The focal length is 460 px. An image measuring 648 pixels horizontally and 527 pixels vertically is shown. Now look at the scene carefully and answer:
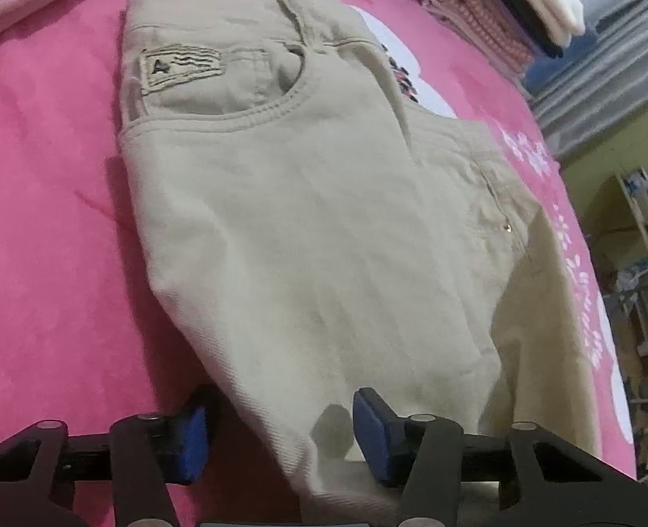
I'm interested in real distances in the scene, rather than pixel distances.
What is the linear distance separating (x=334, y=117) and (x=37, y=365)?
0.155m

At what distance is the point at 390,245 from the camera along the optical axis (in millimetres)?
183

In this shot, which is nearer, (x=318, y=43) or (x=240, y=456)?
(x=240, y=456)

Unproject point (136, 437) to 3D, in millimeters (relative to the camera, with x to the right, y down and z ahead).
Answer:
(-41, 38, 88)

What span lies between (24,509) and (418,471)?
0.230 feet

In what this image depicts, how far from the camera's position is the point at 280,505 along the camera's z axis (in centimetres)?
14.9

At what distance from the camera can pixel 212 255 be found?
0.141 metres

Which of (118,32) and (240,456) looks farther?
(118,32)

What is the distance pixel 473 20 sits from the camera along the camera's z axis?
63.1cm

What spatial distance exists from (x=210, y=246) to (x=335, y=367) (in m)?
0.058

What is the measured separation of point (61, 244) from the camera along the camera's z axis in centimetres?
14.0

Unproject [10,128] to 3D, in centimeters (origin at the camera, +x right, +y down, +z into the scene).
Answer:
(-12.0, -5.5, 14.1)

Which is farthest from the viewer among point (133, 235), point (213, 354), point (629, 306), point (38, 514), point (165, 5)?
point (629, 306)

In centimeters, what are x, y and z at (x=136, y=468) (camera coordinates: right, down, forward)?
(-3.5, 3.9, 7.5)

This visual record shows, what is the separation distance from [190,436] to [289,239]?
8.1cm

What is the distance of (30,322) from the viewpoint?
12.3 cm

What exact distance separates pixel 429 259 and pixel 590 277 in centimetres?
43.6

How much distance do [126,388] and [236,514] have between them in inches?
2.29

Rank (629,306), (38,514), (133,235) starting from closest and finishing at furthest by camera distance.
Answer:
(38,514) < (133,235) < (629,306)

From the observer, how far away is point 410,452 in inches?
3.90

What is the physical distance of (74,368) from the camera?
0.415ft

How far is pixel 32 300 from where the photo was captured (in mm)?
126

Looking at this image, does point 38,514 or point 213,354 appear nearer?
point 38,514
